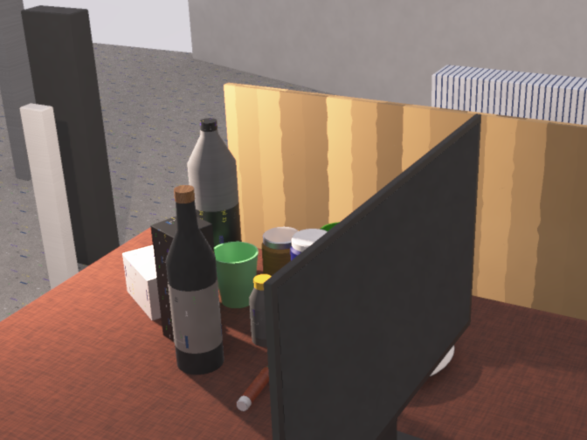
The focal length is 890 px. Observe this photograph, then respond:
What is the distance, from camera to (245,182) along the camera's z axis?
2158mm

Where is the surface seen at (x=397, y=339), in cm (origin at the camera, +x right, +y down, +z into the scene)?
(12.2, 13.9, 103.7)

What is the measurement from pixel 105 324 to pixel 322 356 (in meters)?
0.761

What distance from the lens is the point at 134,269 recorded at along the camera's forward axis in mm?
1561

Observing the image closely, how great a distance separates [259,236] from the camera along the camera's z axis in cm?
220.0

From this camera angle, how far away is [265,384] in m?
1.343

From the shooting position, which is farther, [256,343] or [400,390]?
[256,343]

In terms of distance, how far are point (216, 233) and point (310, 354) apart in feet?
2.547

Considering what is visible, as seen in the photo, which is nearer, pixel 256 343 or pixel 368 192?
pixel 256 343

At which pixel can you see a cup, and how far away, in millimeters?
[236, 273], 1533 millimeters

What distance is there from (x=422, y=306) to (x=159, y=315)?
607 mm

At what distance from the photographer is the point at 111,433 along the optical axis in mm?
1262

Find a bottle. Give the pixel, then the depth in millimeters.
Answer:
(193, 292), 1327 millimeters

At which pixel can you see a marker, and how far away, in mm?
[253, 390], 1316 mm

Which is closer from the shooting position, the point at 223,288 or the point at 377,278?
the point at 377,278

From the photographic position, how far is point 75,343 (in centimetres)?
148.5

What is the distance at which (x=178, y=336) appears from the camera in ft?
4.498

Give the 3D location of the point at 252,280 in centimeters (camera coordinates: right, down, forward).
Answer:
(-7.2, 10.7, 156.2)

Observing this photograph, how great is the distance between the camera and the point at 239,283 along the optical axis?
5.067 ft

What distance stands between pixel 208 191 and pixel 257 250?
0.136m
